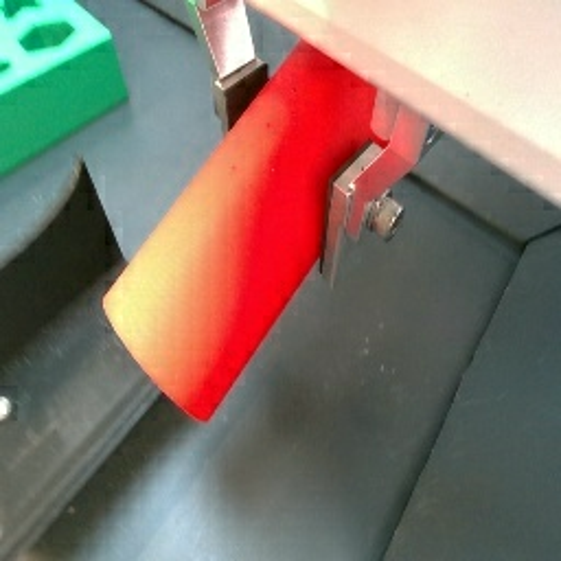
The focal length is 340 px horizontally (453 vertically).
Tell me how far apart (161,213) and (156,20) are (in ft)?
0.891

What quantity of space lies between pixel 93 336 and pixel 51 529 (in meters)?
0.083

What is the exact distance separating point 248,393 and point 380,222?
0.407 ft

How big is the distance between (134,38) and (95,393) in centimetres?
35.7

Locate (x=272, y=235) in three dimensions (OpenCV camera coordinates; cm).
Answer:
(-0.1, -1.2, 12.2)

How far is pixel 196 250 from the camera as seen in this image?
0.116 meters

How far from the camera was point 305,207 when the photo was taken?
0.416 ft

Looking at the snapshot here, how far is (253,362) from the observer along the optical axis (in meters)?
0.221

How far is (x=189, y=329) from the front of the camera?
0.112 meters

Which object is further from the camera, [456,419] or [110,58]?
[110,58]

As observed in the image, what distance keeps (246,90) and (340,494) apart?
161 millimetres

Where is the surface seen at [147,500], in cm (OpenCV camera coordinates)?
(-6.8, 9.0, 18.4)

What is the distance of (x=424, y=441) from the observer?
0.196 meters

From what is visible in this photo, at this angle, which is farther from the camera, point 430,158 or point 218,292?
point 430,158

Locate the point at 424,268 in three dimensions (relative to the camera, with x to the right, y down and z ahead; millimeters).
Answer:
(111, -7, 252)

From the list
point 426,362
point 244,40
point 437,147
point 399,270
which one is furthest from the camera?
point 437,147

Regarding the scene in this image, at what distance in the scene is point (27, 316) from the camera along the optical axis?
8.33 inches

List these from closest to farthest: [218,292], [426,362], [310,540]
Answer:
[218,292] → [310,540] → [426,362]

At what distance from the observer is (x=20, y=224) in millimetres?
279

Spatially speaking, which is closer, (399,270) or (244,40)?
(244,40)

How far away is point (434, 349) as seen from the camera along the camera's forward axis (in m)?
0.222

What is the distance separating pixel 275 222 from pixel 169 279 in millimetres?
39

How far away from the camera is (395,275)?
0.822ft
